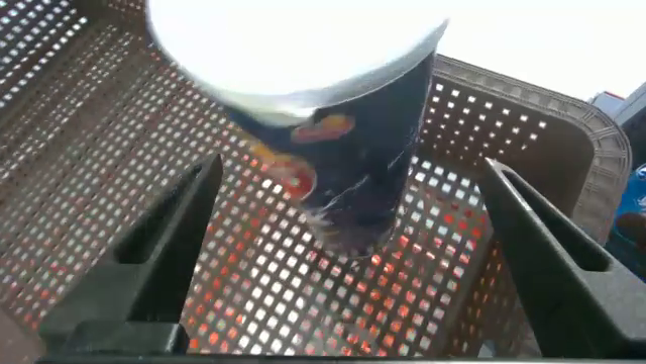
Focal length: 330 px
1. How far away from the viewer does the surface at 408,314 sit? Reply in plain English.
The camera sees the surface at 408,314 at a depth of 0.233m.
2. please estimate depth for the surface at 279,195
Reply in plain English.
The estimated depth of the surface at 279,195 from the camera is 0.280m.
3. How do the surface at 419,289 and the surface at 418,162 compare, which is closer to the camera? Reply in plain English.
Between the surface at 418,162 and the surface at 419,289, the nearer to the camera turns out to be the surface at 419,289.
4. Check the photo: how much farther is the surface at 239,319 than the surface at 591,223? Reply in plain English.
The distance from the camera to the surface at 239,319 exceeds that to the surface at 591,223 by 0.072m.
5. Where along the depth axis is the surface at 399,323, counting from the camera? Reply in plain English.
The z-distance from the camera to the surface at 399,323 is 0.232m.
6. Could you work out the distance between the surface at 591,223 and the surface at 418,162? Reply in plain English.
Taking depth into account, the surface at 591,223 and the surface at 418,162 are 0.127m apart.
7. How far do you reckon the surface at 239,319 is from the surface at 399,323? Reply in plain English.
Straight-line distance, the surface at 239,319 to the surface at 399,323: 0.117m.
